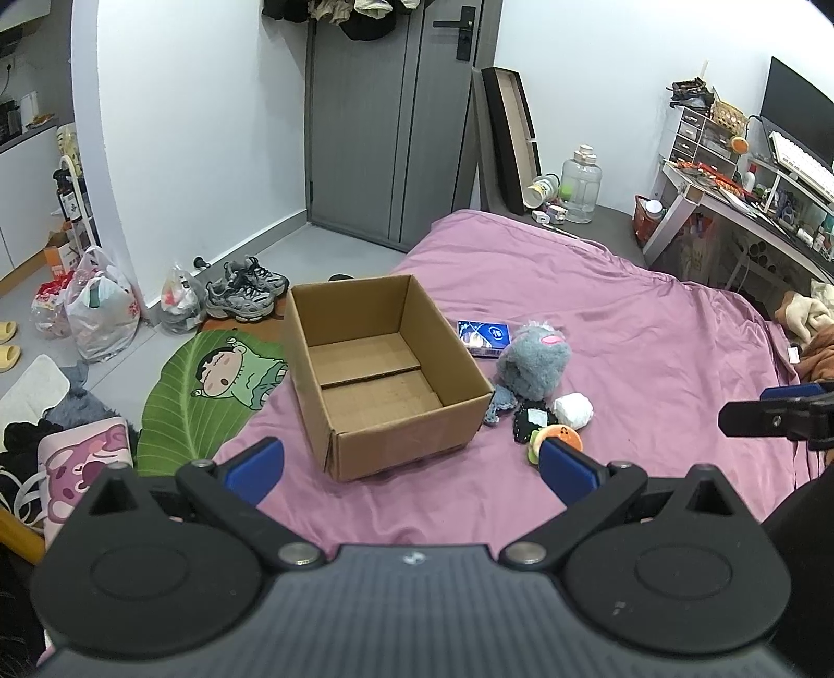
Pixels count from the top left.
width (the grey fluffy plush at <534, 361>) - 7.2 centimeters
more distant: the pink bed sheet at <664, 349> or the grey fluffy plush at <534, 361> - the pink bed sheet
